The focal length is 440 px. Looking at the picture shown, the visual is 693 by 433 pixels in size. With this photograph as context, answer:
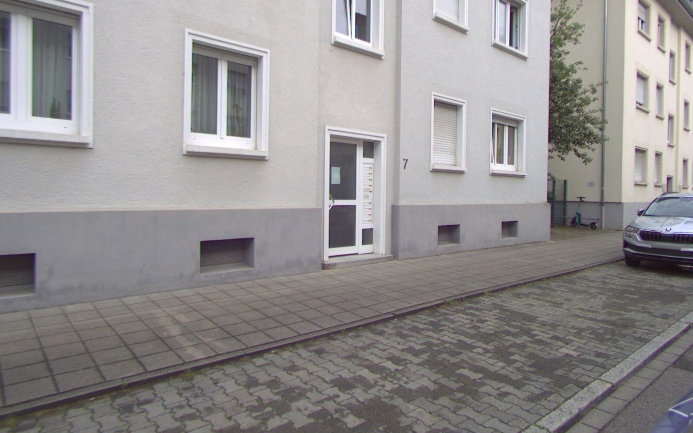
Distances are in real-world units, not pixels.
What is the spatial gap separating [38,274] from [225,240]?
7.60 feet

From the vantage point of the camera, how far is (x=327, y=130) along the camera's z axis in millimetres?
7472

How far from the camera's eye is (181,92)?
5.63 m

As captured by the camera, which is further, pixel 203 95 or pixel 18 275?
pixel 203 95

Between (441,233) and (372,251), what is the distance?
2.02 meters

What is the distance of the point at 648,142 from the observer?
1924 centimetres

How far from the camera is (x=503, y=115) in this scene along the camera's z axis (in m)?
11.4

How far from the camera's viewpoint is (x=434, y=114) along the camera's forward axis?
921 centimetres

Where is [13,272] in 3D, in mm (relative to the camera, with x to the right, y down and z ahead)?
(-3623, 586, 4666)

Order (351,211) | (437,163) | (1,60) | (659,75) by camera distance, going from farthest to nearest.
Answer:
1. (659,75)
2. (437,163)
3. (351,211)
4. (1,60)

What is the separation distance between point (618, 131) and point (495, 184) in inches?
388

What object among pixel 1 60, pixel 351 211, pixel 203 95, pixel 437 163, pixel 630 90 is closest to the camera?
pixel 1 60

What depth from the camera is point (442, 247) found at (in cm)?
946

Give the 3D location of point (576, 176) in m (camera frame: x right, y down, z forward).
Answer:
(9.68, -1.65, 18.71)

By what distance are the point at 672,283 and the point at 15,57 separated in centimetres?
1004

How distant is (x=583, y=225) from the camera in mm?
18554

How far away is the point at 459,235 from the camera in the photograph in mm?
10021

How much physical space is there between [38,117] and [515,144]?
11.0 m

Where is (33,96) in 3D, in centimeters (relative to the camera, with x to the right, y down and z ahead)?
(-354, -131, 477)

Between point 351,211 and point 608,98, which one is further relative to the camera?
point 608,98

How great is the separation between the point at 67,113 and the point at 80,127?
27 centimetres

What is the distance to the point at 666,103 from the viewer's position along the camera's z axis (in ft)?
68.7
